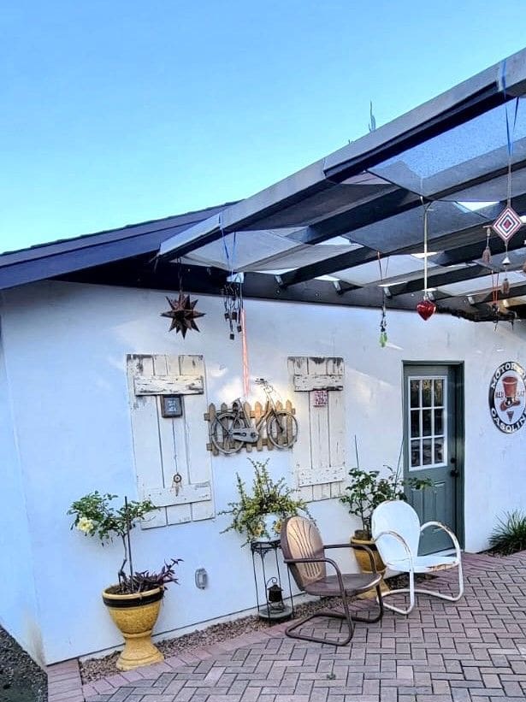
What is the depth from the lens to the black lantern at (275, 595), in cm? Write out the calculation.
Edge pixels: (272, 578), (277, 612)
True span across the line of sight ≈ 26.3 cm
Span in the image = sqrt((277 - 272)^2 + (612 - 578)^2) = 34 px
Focal length ≈ 510 px
Distance from the camera = focal length * true span / span in the image = 510 * 26.3 / 34 = 394.5 cm
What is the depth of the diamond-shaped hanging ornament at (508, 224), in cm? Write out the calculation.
Edge pixels: (516, 213), (497, 235)
True span across the line of sight ≈ 11.9 cm
Span in the image = sqrt((516 - 497)^2 + (235 - 213)^2) = 29 px
Distance from the camera = focal length * true span / span in the image = 510 * 11.9 / 29 = 209.3 cm
